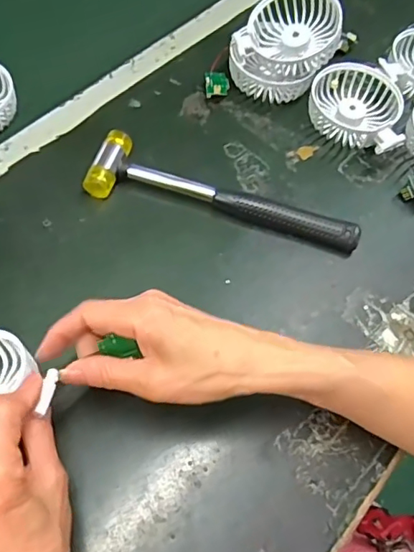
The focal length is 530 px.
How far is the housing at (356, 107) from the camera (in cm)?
52.9
